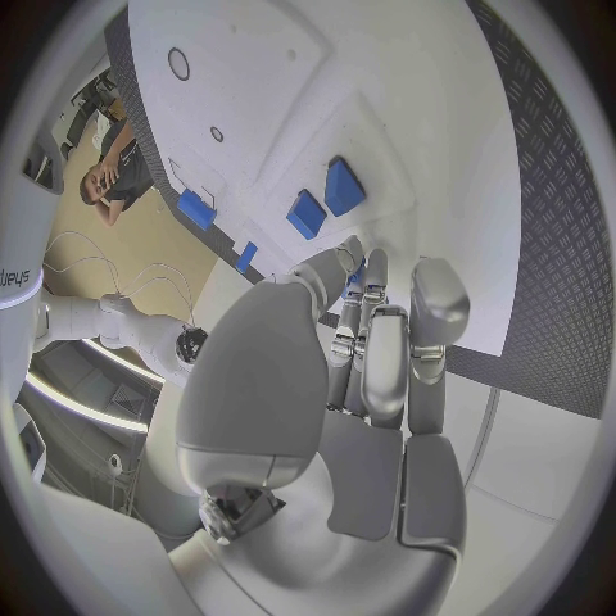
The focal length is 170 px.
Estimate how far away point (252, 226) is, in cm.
19.8
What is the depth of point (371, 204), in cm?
8.5
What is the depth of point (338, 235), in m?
0.138
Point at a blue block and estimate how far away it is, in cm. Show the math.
Position in the image: (307, 214)
Edge pixels: (294, 202), (320, 228)
Size in pixels = sqrt((320 - 294)^2 + (228 - 202)^2) = 37 px
Real size ≈ 2.2 cm
Distance = focal length * real size / size in pixels = 170 * 2.2 / 37 = 10.1 cm
